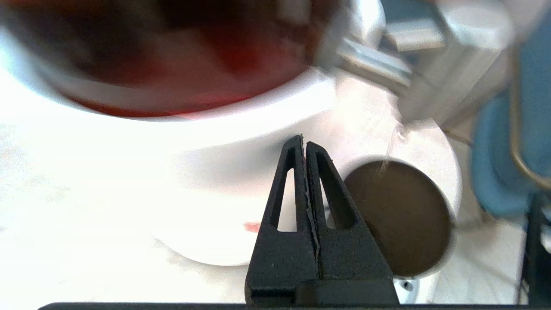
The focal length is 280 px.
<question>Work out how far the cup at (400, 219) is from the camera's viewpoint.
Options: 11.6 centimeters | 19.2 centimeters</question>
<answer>19.2 centimeters</answer>
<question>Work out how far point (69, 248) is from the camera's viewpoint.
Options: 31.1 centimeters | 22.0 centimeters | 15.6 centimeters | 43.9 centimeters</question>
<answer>31.1 centimeters</answer>
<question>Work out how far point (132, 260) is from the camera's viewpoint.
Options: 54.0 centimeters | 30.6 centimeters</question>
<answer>30.6 centimeters</answer>
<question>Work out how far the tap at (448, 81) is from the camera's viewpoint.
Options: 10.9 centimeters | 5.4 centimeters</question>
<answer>10.9 centimeters</answer>
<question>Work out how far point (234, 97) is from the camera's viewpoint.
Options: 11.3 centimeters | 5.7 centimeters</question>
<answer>11.3 centimeters</answer>
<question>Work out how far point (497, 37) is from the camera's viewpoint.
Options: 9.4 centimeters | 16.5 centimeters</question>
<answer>9.4 centimeters</answer>
